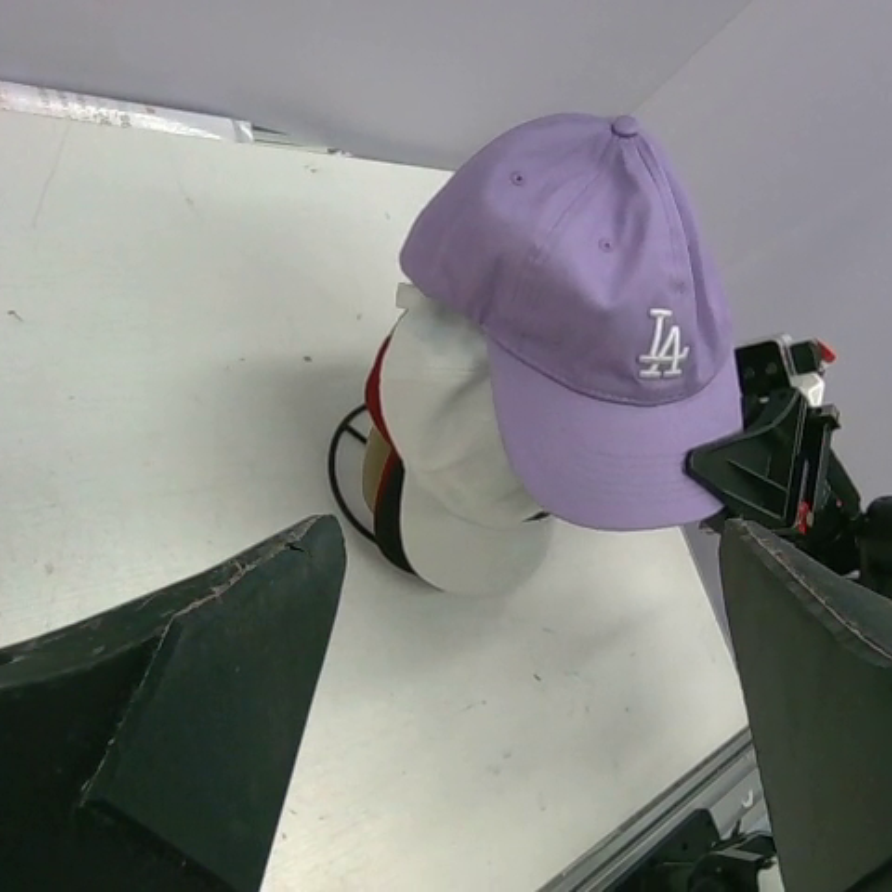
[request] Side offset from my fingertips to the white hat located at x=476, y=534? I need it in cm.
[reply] 5.4 to the left
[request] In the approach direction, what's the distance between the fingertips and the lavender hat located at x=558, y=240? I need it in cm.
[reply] 24.4
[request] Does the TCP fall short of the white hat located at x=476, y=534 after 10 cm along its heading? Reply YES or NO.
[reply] YES
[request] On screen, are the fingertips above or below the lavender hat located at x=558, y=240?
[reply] below
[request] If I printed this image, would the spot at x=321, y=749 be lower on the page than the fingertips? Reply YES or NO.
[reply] YES
